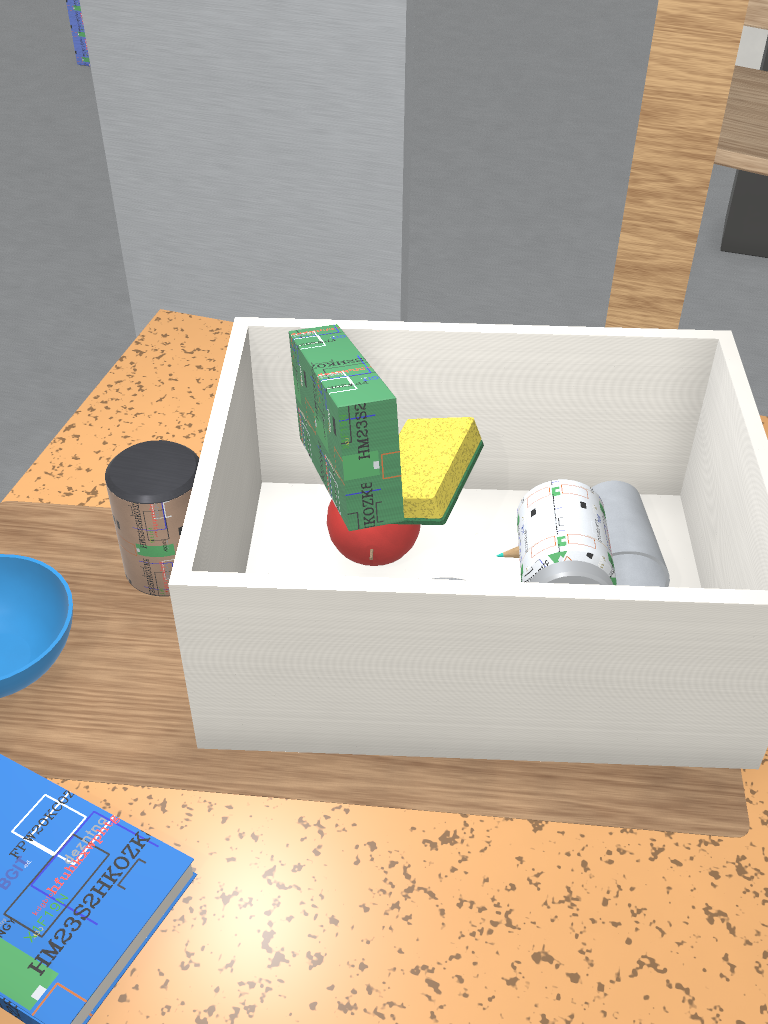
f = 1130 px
(1) Give the depth of the sponge @ column 436, row 466 relative to the camera. A rough figure will do.
Solution: 85 cm
(2) How far off is the jar @ column 564, row 535 from whoever took this picture? A rough figure will do.
Solution: 76 cm
(3) Estimate how far from the lens the spot at pixel column 742, row 546 is. A rough figure will do.
Solution: 81 cm
(4) Is the spot at pixel column 115, row 202 nearer the camera than the box @ column 348, row 426 is?
Solution: No
